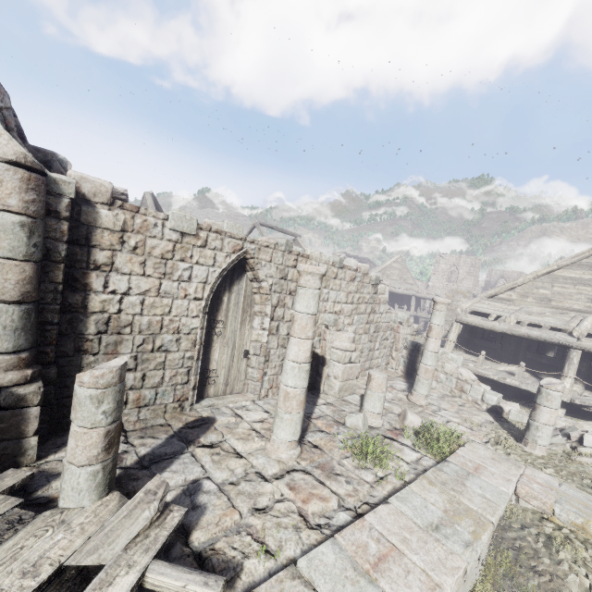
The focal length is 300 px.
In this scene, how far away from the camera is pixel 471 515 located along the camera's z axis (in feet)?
16.2

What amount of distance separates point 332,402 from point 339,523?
5.09 metres

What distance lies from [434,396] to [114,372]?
12.0 metres

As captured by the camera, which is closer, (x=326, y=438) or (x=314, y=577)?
(x=314, y=577)

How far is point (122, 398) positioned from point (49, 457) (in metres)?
2.59

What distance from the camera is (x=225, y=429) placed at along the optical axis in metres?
6.77

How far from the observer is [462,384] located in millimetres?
12375

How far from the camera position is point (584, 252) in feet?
43.8

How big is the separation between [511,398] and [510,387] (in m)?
0.68

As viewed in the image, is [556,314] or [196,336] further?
[556,314]

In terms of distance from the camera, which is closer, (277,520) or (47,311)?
(277,520)

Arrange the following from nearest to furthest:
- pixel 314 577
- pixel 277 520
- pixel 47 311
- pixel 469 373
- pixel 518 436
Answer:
pixel 314 577, pixel 277 520, pixel 47 311, pixel 518 436, pixel 469 373

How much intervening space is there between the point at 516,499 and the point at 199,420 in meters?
7.19

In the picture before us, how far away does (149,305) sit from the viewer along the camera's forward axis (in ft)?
20.8

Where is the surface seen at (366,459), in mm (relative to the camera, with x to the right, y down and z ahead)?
(1585, 3656, 6629)

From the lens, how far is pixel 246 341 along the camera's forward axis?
28.0ft

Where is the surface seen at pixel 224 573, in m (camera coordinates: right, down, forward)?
(-0.88, 3.39, 3.63)

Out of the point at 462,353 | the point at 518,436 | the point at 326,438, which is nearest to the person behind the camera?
the point at 326,438

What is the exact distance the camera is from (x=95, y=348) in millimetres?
5828

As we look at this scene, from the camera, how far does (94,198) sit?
5367 mm

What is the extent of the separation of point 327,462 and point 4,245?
6704mm

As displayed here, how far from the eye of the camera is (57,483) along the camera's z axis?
4.54 metres

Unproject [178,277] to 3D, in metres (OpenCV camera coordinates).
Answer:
(-2.65, -0.43, 6.64)
